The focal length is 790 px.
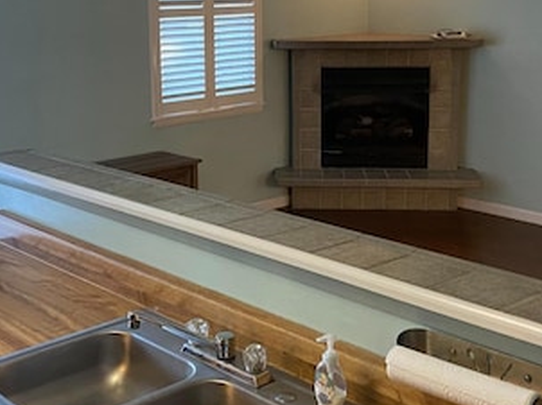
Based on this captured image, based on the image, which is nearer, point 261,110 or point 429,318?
point 429,318

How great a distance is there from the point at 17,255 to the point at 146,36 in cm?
279

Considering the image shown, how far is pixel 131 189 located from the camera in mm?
2394

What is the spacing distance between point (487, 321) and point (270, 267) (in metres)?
0.60

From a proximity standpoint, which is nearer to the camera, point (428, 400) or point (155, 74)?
point (428, 400)

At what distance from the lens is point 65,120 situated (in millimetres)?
4807

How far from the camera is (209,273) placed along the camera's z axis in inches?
83.2

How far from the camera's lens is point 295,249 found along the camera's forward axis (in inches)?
71.6

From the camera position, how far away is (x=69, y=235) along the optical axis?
2601 millimetres

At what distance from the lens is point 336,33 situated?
6.46m

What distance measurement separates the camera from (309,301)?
1.86 meters

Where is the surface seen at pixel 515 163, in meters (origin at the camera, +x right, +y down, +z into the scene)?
(1.85, -0.30, 6.03)

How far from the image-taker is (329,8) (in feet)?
20.9

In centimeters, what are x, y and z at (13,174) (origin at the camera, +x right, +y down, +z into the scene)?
(-91, -10, 280)

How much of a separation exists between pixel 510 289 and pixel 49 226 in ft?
5.38

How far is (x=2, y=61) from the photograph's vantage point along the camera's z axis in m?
4.42

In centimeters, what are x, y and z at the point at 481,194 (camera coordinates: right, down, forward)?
(165, -7, 627)

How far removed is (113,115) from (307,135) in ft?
5.89

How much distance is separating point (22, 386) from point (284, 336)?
64 cm

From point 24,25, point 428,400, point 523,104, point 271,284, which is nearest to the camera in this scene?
point 428,400

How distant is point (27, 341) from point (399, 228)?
13.2ft

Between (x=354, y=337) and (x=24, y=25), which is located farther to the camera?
(x=24, y=25)

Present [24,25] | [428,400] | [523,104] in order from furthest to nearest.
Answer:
[523,104]
[24,25]
[428,400]
